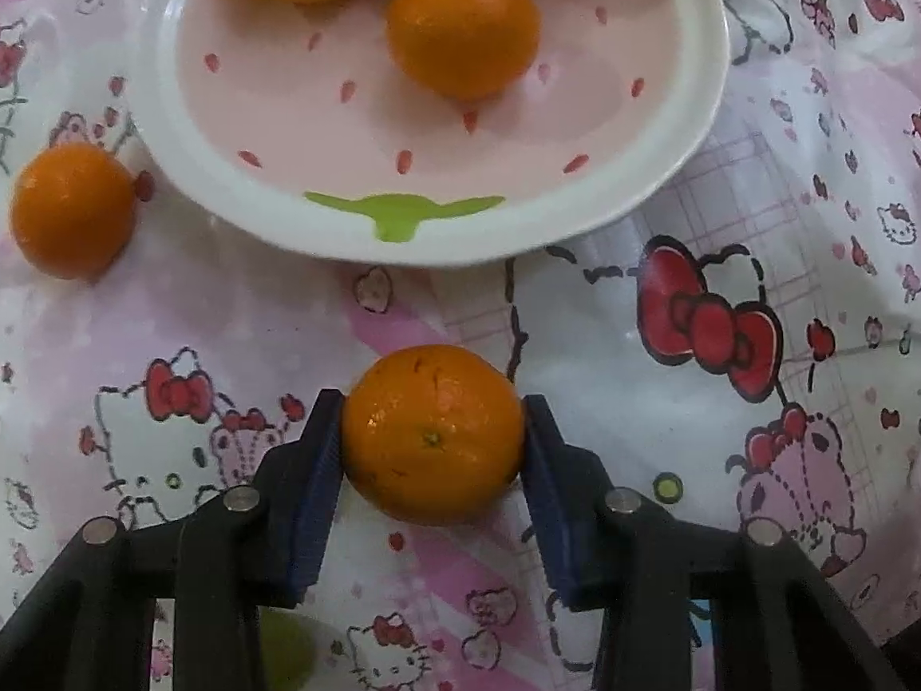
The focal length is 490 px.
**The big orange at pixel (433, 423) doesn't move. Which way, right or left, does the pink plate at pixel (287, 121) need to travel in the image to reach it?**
right

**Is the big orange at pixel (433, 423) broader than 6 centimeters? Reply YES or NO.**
NO

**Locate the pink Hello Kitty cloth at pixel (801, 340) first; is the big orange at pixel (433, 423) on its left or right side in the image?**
left

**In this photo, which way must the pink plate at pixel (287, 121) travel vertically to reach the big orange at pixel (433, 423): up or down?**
down

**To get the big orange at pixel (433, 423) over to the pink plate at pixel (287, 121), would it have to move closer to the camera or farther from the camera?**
farther

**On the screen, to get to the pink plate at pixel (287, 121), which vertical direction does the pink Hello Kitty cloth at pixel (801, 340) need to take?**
up

